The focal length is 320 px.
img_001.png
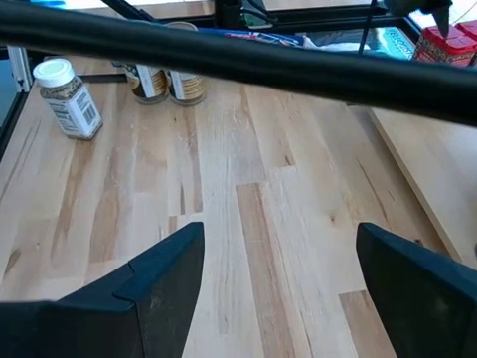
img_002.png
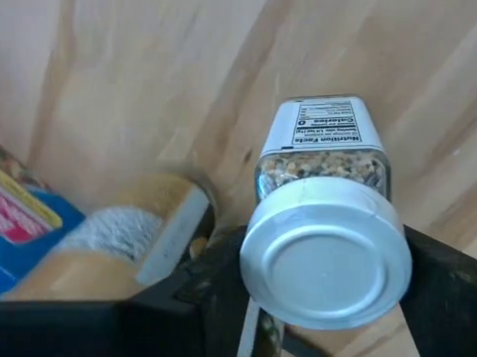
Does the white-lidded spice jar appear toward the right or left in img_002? right
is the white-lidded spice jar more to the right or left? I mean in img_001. left
